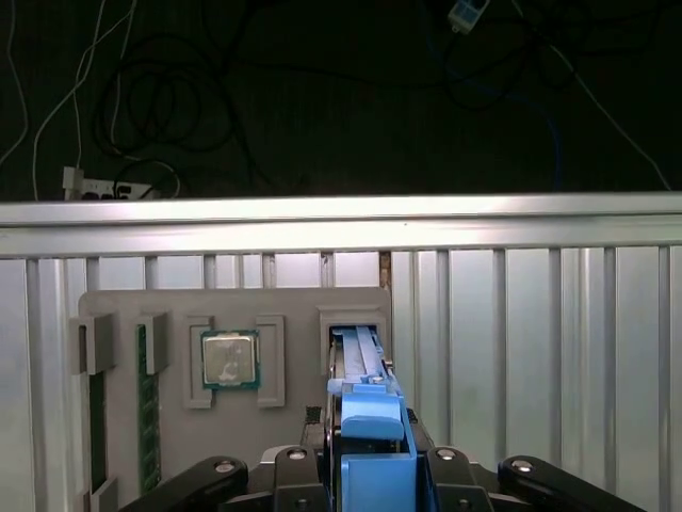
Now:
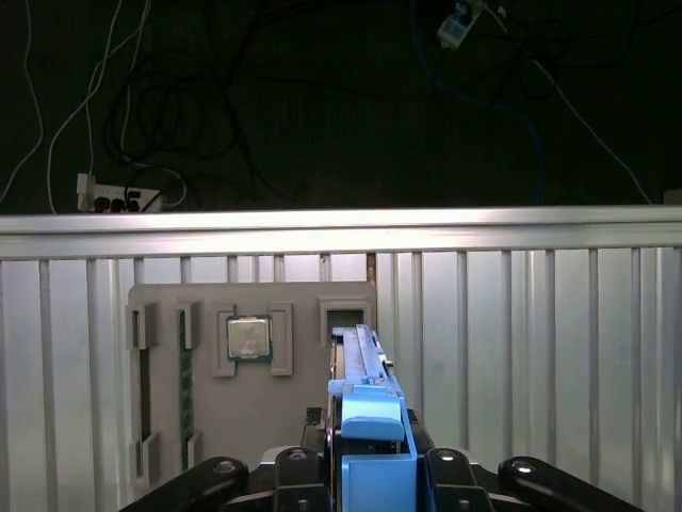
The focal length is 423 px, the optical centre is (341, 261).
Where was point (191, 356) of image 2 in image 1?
[157, 383]
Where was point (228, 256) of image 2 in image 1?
[205, 255]
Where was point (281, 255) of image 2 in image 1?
[272, 254]
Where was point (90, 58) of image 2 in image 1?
[77, 44]
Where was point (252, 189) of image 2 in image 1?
[249, 184]
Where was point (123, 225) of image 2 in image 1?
[74, 216]
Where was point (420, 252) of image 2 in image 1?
[446, 250]
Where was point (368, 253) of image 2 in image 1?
[381, 251]
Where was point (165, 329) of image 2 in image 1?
[124, 347]
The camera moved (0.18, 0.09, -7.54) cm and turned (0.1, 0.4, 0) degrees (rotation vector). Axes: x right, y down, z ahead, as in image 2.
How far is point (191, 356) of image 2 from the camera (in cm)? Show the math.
Same point in image 1: (157, 383)
Lens distortion: small
Corrected for the turn = (157, 383) rotated by (-0.1, -0.4, 0) degrees = (153, 384)
Parallax in x = 153 - 191 = -38 px
Pixels from centre = 153 - 341 = -188 px
Depth = (focal length · move right - pixels from centre · move ahead) / parallax = (423 · 0.18 - (-188) · (-7.54)) / (-38) = (76.14 - 1417.52) / (-38) = -1341.38 / (-38) = 35.3 cm
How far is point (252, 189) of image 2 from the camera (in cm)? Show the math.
Same point in image 1: (249, 184)
Lens distortion: small
Corrected for the turn = (249, 184) rotated by (-0.1, -0.4, 0) degrees = (246, 185)
Parallax in x = 246 - 252 = -6 px, too small to triangulate
Estimated depth ≈ 118.2 cm
